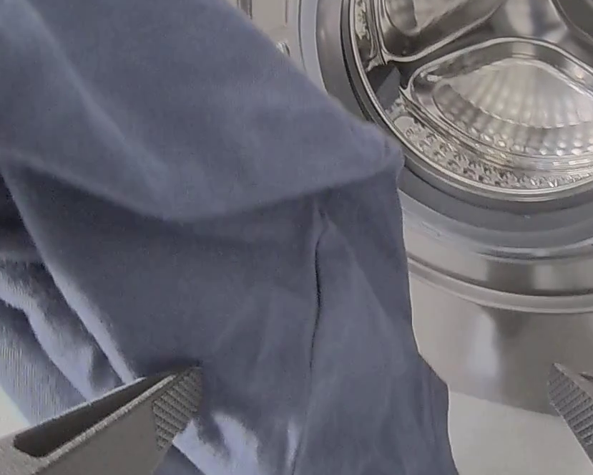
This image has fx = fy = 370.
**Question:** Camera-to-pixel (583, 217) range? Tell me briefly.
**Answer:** About 23.7 centimeters from the camera.

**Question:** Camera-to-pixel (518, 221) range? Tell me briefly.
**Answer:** About 29.7 centimeters from the camera.

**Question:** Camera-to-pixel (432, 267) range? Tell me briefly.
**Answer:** About 37.4 centimeters from the camera.

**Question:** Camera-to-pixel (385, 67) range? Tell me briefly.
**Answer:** About 54.3 centimeters from the camera.

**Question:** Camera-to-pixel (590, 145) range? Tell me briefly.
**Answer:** About 39.3 centimeters from the camera.

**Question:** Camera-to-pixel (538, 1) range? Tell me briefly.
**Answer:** About 35.0 centimeters from the camera.

